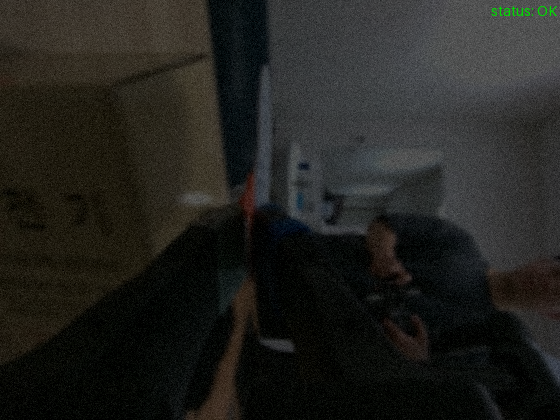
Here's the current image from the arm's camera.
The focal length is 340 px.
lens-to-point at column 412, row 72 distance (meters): 1.89
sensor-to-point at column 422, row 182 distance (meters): 2.77
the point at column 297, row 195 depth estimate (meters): 2.53
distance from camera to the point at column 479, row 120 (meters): 2.48
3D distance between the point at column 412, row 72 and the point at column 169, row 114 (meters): 2.02
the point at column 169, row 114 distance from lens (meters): 0.16
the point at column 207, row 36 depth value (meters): 0.50
